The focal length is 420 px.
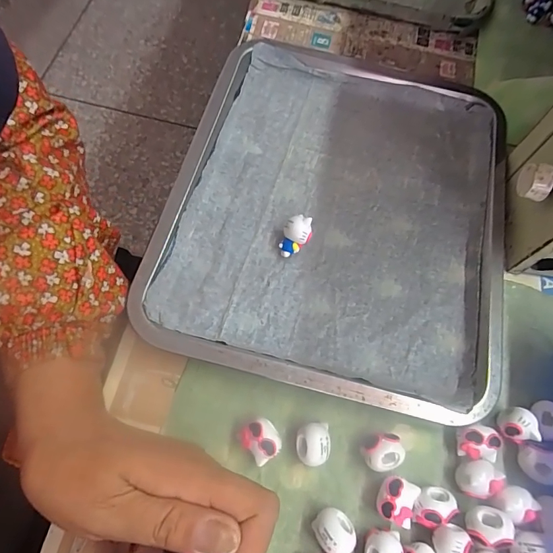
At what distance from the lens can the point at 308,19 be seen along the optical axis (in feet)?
1.45

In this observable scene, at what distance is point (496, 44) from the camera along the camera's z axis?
0.43m

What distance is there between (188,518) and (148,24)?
1646mm

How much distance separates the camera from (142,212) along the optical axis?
1.18 meters

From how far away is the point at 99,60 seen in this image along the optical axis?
137.6cm

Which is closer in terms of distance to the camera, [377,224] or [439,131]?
[377,224]

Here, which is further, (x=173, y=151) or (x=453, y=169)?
(x=173, y=151)

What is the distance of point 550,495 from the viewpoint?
26.4 centimetres

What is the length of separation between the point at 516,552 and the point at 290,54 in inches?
16.70

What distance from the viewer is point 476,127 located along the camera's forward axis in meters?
0.38

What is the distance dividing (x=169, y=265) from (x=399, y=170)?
0.715 feet

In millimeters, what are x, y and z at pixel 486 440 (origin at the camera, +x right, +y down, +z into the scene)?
(133, 104, 264)

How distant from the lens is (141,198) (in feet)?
3.88

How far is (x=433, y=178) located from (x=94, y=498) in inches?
13.48

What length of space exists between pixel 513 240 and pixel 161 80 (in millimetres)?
1330

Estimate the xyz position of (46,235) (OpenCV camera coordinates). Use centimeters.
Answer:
(-13.1, -2.4, 23.7)

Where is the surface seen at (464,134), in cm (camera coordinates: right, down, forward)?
(17.4, -13.1, 38.4)

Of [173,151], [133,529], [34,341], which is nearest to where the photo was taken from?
[133,529]

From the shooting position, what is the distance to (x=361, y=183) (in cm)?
36.3

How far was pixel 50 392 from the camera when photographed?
8.76 inches

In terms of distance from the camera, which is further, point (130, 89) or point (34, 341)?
point (130, 89)

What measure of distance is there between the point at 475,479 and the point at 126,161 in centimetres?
122.8

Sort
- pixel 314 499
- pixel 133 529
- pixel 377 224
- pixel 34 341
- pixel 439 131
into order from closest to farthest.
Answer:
pixel 133 529
pixel 34 341
pixel 314 499
pixel 377 224
pixel 439 131
